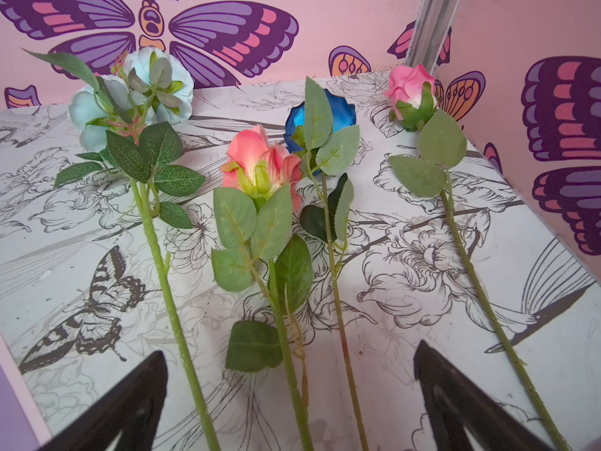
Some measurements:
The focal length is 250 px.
The spot at pixel [517, 287] vs the spot at pixel [121, 428]: is the first one nearer the camera? (yes/no)
No.

The spot at pixel [444, 363] vs the spot at pixel [425, 241]: is the first one nearer the camera? (yes/no)
Yes.

dist the spot at pixel [444, 363] to the spot at pixel [517, 287], in centimetres?
About 15.2cm.

